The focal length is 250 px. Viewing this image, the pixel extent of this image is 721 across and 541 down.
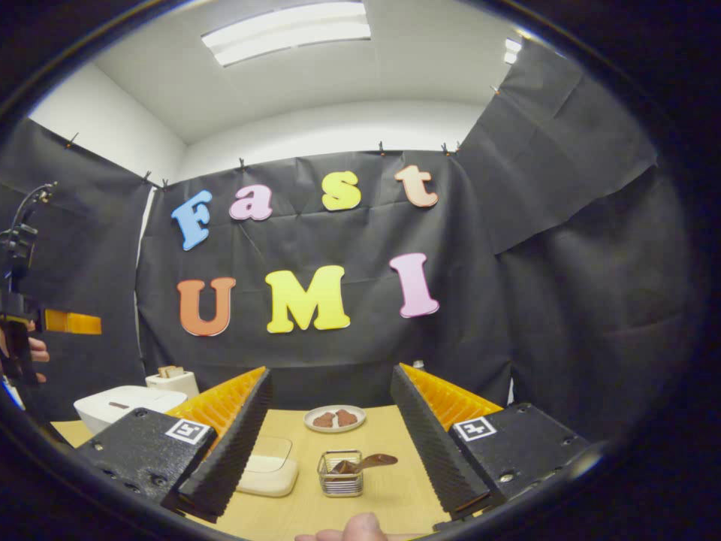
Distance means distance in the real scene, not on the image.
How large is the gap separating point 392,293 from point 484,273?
0.460m

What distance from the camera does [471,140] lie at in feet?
3.679

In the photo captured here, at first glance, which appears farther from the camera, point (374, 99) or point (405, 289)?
point (374, 99)

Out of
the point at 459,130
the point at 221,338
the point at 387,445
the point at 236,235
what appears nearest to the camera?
the point at 387,445

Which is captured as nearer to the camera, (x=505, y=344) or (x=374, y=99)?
(x=505, y=344)

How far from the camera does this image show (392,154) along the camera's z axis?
1.329m

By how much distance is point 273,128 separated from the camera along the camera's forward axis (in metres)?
1.735

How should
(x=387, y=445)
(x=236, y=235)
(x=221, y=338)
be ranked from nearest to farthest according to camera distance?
1. (x=387, y=445)
2. (x=221, y=338)
3. (x=236, y=235)

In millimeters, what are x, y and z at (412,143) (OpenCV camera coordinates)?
(383, -968, 1404)

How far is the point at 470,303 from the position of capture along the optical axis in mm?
999

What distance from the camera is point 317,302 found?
100.4 cm

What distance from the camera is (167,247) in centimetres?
97.3

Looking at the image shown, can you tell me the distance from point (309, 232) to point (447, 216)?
0.691 meters

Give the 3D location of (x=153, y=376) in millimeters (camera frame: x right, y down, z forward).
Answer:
(-796, 482, 589)

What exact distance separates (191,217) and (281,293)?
0.715 metres

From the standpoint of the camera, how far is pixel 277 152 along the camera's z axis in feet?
5.304

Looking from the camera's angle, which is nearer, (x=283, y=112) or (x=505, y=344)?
(x=505, y=344)

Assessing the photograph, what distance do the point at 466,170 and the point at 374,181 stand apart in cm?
57.1

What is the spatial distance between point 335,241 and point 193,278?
2.392 ft

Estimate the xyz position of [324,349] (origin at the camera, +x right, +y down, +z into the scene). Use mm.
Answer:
(-143, 369, 932)

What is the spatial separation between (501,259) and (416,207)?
0.516 metres

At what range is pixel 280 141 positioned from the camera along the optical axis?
5.462 feet

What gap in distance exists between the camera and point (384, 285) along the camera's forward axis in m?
1.024
